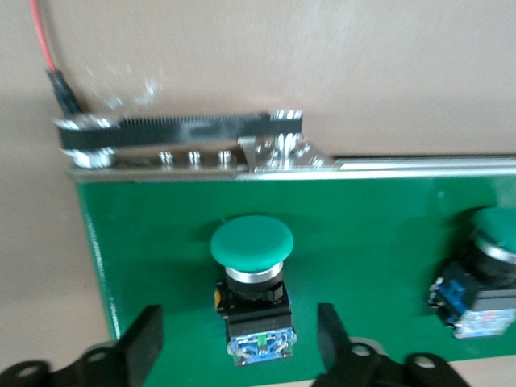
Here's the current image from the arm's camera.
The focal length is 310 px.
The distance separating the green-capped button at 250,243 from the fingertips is 4 centimeters.
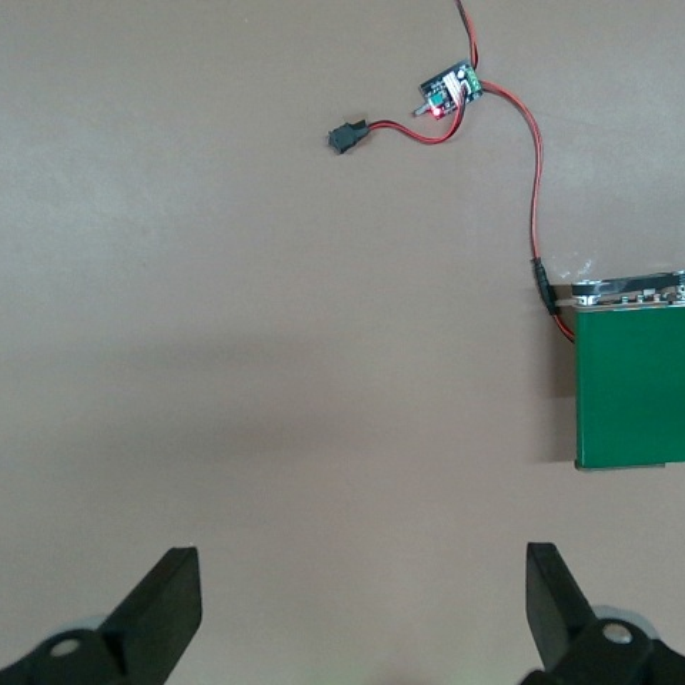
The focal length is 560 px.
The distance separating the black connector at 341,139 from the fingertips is 44 centimeters.
